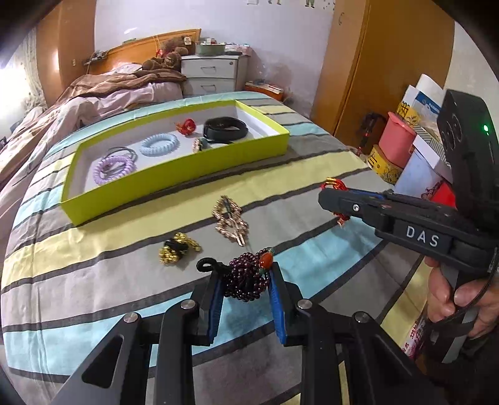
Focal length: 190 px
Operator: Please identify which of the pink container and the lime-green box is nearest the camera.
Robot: the lime-green box
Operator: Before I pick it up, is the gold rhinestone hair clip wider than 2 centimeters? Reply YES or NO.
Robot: YES
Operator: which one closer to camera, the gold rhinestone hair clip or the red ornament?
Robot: the gold rhinestone hair clip
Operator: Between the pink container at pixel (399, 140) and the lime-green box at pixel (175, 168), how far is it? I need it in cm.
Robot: 92.4 centimeters
